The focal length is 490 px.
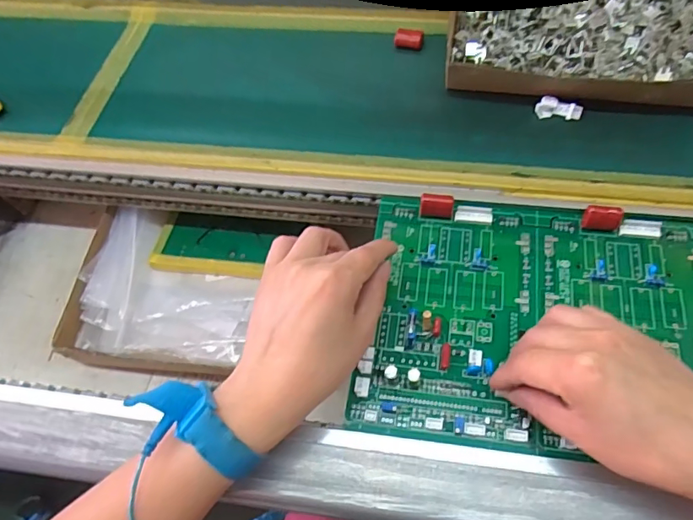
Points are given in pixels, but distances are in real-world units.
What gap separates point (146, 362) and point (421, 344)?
0.226 metres

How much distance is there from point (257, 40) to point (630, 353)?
40.6cm

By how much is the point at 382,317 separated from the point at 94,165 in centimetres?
27.1

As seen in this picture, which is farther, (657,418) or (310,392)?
(310,392)

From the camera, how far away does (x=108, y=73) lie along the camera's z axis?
458 mm

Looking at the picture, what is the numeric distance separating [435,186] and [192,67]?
9.68 inches

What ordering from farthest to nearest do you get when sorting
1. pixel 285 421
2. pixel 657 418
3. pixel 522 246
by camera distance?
pixel 522 246 > pixel 285 421 > pixel 657 418

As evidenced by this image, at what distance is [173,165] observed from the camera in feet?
1.308

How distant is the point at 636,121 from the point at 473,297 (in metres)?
0.197

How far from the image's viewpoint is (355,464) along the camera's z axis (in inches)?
11.30

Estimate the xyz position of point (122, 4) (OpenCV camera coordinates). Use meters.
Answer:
(-0.219, -0.252, 0.500)

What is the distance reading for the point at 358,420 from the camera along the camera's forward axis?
30.8 centimetres

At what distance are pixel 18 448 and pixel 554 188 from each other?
1.305 ft

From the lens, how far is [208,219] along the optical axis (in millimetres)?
481

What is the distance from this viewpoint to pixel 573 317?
270 mm

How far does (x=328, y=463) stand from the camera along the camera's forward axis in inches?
11.40

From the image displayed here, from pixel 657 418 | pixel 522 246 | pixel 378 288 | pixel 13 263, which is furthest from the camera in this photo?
pixel 13 263

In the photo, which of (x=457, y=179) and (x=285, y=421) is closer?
(x=285, y=421)

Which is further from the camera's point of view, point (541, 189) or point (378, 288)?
point (541, 189)

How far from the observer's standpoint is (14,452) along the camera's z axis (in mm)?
315

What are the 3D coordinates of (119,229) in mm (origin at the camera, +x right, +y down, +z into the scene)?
(-208, -29, 469)

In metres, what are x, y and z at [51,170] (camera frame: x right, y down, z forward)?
(-0.246, -0.075, 0.430)

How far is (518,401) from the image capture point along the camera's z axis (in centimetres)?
28.5
